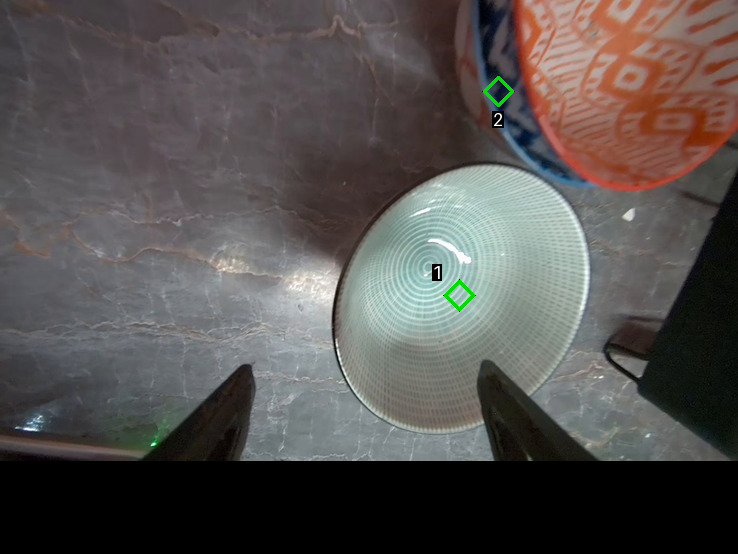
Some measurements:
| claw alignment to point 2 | Right by 4.4 cm and up by 8.7 cm |
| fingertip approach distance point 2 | 3.1 cm |
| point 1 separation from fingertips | 8.3 cm |
